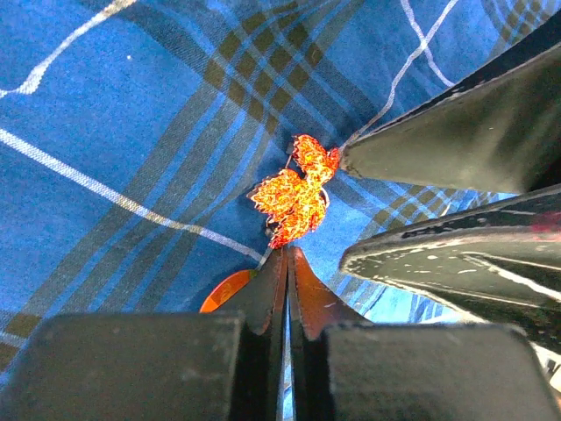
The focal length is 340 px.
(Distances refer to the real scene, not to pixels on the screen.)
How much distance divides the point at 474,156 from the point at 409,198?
40 mm

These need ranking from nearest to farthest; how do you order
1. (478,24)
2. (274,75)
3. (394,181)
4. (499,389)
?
(499,389), (274,75), (394,181), (478,24)

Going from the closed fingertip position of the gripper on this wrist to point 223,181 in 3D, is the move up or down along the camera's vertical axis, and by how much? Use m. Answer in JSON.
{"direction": "up", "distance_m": 0.029}

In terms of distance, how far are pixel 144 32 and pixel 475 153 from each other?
11.6 centimetres

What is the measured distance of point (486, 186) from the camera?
0.453 feet

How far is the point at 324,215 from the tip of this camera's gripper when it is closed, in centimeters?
2.4

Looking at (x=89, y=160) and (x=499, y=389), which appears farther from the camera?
(x=89, y=160)

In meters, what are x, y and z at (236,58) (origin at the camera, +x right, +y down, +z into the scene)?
(-0.015, -0.048, 0.107)

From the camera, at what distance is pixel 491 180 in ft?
0.443

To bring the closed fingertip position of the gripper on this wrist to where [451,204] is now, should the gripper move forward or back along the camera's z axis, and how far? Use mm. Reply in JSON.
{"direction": "forward", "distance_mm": 36}

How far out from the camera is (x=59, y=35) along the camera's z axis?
3.11 inches

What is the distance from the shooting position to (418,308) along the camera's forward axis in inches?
8.21

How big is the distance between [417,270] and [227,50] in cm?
8.8

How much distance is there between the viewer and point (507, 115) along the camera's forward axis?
0.113 m

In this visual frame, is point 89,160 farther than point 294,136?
No

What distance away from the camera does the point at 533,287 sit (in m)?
0.096

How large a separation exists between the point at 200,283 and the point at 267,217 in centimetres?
3.5

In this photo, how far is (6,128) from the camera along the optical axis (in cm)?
8.2

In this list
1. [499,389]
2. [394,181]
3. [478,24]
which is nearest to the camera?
[499,389]

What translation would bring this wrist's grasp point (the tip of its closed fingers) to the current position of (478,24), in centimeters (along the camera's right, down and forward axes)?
(9.3, -11.0, 1.6)

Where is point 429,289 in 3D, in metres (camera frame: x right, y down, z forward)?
(0.047, 0.025, 0.109)

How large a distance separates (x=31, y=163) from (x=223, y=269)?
69 mm

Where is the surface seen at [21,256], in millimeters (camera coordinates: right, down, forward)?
(-71, 12, 91)

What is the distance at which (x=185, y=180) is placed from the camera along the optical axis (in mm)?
109

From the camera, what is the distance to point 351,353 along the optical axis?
0.032m

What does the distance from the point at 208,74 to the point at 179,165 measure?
29mm
